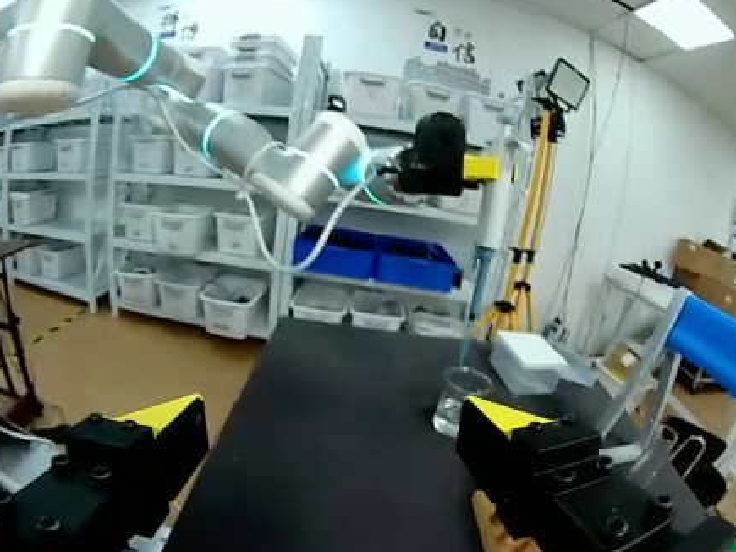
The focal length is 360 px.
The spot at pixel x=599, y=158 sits 221.2 centimetres from the camera.
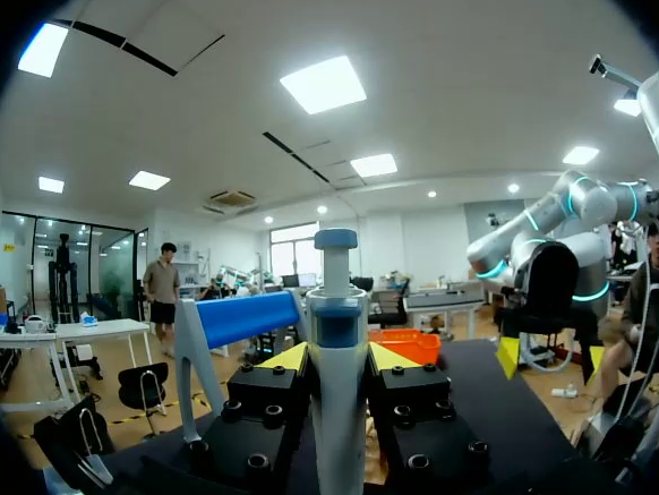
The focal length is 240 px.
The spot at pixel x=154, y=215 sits 392.0 centimetres from the camera.
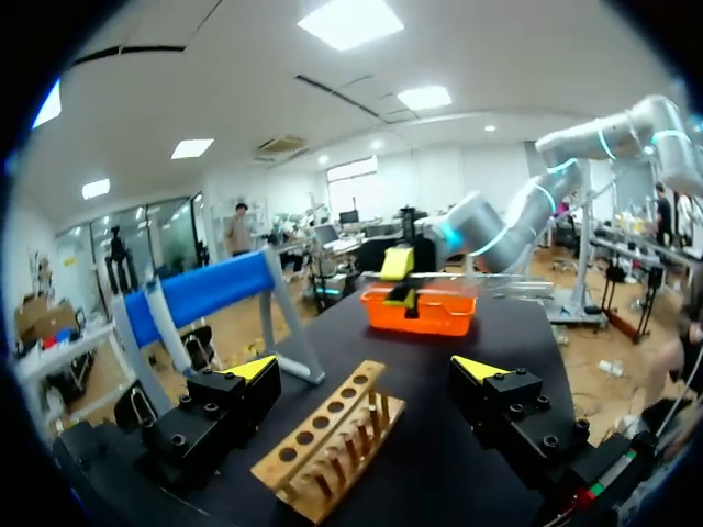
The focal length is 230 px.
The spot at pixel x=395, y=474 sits 21.7 centimetres from the camera.
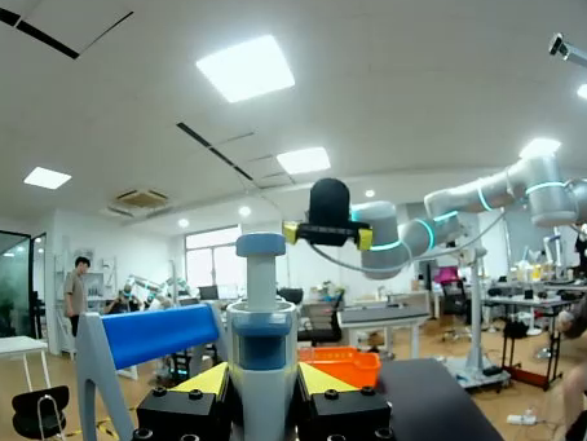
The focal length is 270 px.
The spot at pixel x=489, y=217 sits 500.9 centimetres from the camera.
